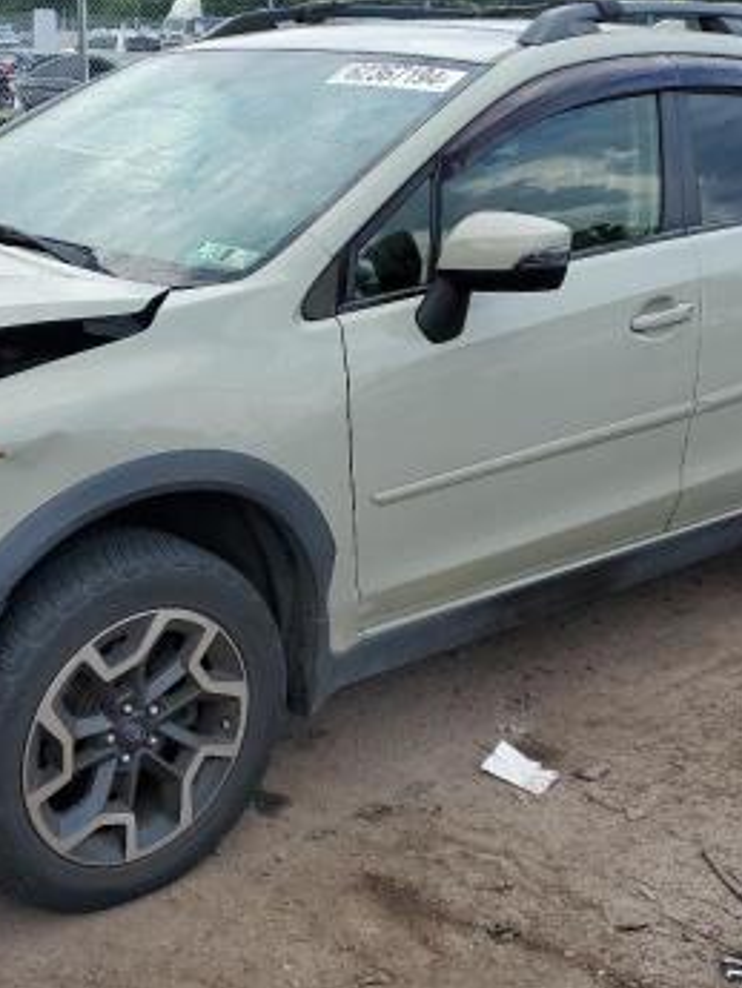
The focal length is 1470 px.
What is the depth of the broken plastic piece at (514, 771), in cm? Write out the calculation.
Opposite edges: (487, 752), (549, 790)
Actual span ≈ 17.9 cm
Apparent span = sqrt((549 - 487)^2 + (790 - 752)^2) = 73 px
Depth = focal length * actual span / apparent span = 1470 * 17.9 / 73 = 360.5 cm
